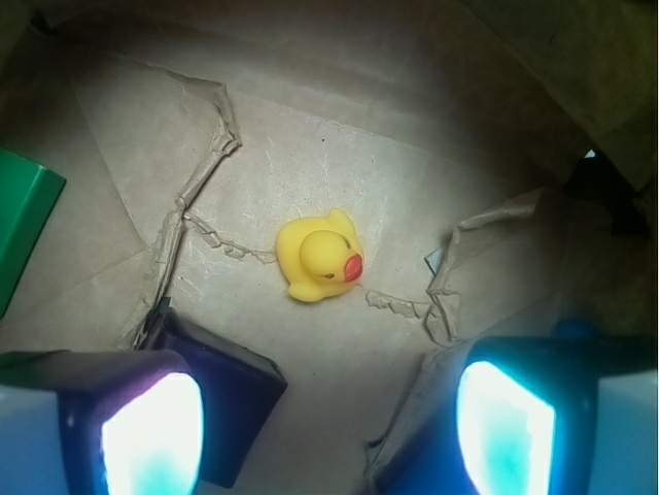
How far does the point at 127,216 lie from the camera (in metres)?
0.130

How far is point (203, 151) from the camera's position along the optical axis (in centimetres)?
13.5

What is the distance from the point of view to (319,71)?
0.450ft

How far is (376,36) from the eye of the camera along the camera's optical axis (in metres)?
0.126

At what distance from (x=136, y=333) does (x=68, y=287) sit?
0.109 feet

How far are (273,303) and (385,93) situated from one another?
0.097 m

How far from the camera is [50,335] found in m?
0.124

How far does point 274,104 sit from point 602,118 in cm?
11.4

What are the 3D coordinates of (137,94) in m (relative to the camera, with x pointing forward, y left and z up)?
(0.135, 0.073, 0.065)

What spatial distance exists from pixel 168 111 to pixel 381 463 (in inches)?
6.43

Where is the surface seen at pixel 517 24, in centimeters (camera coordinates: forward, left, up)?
(9.1, -5.9, 6.6)

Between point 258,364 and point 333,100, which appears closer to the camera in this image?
point 258,364

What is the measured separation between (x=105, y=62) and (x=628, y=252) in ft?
0.720

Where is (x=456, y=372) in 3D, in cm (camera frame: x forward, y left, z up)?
(13.3, -5.7, -4.8)

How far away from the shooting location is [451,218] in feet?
0.460

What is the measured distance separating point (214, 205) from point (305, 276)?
4.7 cm

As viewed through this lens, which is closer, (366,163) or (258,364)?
(258,364)

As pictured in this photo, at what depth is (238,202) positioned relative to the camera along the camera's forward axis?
13.5cm

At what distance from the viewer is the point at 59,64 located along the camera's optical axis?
0.438ft

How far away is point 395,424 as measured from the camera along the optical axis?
0.130 m
